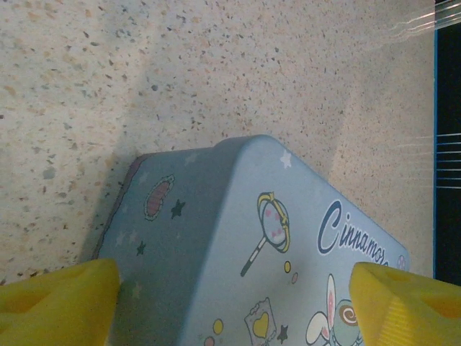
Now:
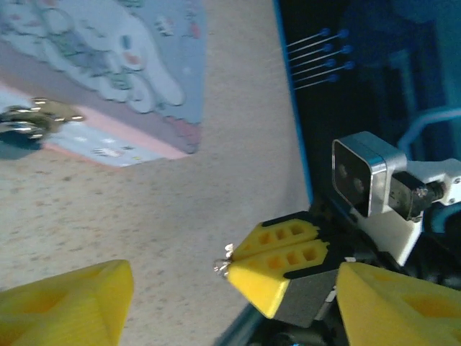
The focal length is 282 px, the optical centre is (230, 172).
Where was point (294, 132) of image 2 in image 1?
[430, 246]
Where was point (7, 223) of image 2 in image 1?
out of view
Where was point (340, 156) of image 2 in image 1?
moved
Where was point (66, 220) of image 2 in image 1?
out of view
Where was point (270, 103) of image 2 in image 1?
[413, 224]
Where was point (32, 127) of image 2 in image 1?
out of view
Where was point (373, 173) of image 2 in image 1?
out of view
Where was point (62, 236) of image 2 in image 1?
out of view
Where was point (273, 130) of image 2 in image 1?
[410, 258]
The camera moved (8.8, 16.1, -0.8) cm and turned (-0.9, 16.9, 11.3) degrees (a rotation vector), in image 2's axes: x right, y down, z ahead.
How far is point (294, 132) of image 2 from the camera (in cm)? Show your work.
Match in image 1: (430, 246)
Lens distortion: small
With the camera's turn undone = (430, 246) rotated by (0.9, -16.9, -11.3) degrees = (332, 204)
Parallax in y = 204 - 132 = 72 px
Pixels from centre = 204 - 172 = 32 px
Depth = (focal length * move down - pixels from centre * move ahead) / parallax = (282 * 16.1 - 32 * (-0.8)) / 72 = (4540.2 - (-25.6)) / 72 = 4565.8 / 72 = 63.4 cm
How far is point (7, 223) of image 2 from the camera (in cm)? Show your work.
Match in image 1: out of view, so can't triangulate
Estimated depth ~ 15.3 cm
